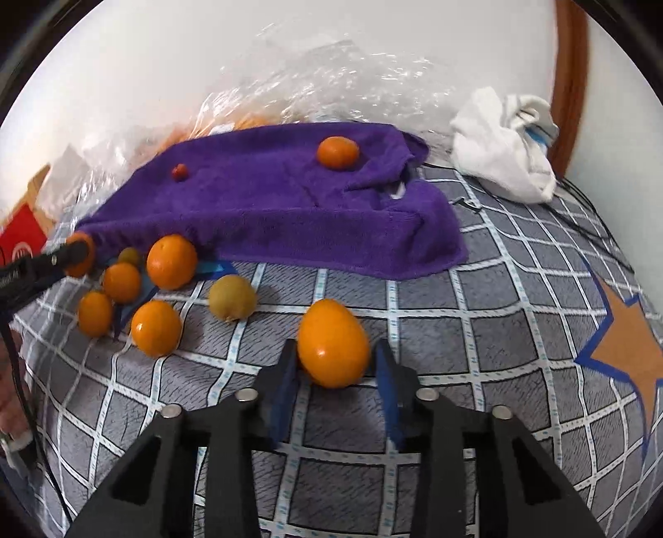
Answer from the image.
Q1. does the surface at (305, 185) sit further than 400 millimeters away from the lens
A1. nope

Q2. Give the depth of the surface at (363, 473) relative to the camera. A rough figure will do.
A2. 84 millimeters

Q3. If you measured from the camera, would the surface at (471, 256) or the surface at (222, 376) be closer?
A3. the surface at (222, 376)

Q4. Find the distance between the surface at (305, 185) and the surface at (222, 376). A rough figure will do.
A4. 178 millimeters

